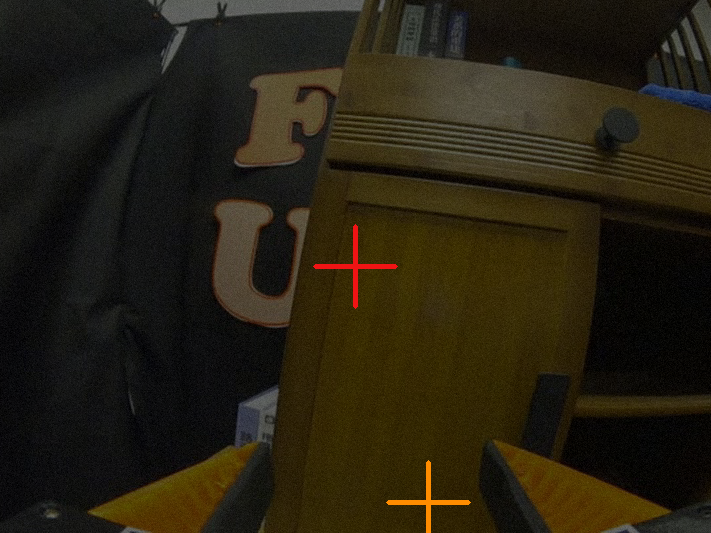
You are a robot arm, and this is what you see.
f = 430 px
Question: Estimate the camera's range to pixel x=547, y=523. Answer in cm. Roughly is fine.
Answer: 9

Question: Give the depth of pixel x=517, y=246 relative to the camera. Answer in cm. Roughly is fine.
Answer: 38

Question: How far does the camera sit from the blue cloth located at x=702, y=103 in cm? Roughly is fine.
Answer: 36

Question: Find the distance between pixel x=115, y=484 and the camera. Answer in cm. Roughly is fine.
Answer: 85

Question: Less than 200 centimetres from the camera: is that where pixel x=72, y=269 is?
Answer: Yes.

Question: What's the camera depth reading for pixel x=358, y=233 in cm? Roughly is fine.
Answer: 39

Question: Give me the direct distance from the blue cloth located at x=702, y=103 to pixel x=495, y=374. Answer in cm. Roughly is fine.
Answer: 46

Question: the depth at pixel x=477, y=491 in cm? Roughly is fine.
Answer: 37

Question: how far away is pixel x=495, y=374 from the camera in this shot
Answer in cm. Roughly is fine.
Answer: 37

